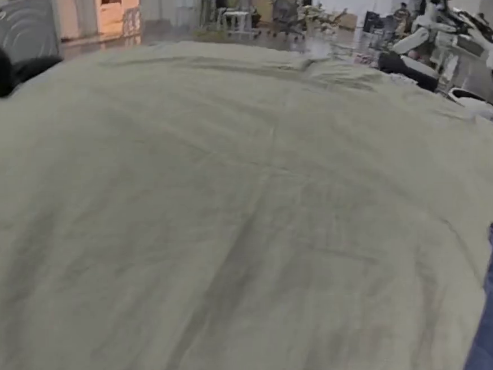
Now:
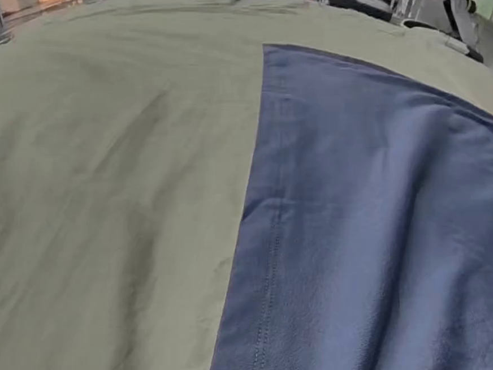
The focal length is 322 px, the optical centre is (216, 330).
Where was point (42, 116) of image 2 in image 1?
[74, 231]
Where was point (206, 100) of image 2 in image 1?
[302, 255]
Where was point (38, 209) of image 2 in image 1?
out of view
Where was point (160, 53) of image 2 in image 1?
[232, 142]
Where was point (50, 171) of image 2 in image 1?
[80, 366]
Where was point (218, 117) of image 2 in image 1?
[322, 299]
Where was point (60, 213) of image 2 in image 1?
out of view
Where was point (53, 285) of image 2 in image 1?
out of view
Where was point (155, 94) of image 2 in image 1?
[231, 227]
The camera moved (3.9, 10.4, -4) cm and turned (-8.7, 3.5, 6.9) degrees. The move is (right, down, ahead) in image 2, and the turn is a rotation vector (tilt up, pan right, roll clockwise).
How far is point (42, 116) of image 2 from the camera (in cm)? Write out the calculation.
In image 1: (74, 231)
Lens distortion: too large to triangulate
Depth ~ 20.7 cm
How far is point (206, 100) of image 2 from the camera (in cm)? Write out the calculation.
In image 1: (302, 255)
Lens distortion: too large to triangulate
Depth ~ 20.8 cm
